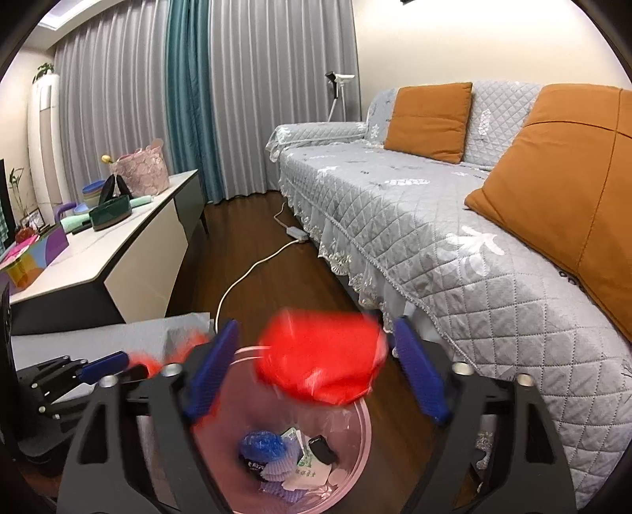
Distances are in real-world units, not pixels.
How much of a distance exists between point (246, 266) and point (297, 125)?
1.051 metres

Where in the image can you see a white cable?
(249, 271)

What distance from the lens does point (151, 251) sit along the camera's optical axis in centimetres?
52.1

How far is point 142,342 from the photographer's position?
28.4 centimetres

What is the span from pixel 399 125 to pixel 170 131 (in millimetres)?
1778

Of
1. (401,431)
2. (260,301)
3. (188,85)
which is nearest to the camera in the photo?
(401,431)

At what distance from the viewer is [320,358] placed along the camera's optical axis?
4.14 inches

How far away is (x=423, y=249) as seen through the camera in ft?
1.130

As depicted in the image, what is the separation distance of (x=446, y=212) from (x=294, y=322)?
345 millimetres

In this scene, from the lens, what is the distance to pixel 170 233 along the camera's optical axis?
696 mm

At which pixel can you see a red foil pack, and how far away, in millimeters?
(320,368), 102 millimeters

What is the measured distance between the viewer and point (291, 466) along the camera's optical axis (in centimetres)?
30.0

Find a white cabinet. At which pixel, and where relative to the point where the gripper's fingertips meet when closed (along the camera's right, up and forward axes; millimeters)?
(130, 253), offset (-393, 49, 276)

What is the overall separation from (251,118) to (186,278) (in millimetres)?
1495

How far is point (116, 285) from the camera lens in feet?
1.076

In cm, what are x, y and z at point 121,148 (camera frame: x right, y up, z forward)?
(-172.7, 98.1, 145.8)

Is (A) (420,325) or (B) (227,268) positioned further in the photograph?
(B) (227,268)

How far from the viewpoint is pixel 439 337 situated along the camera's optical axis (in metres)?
0.326

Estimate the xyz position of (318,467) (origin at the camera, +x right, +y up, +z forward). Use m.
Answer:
(0.006, -0.376, 0.320)

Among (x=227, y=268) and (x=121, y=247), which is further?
(x=227, y=268)

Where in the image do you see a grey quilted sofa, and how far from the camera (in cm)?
(435, 222), 33.6 cm
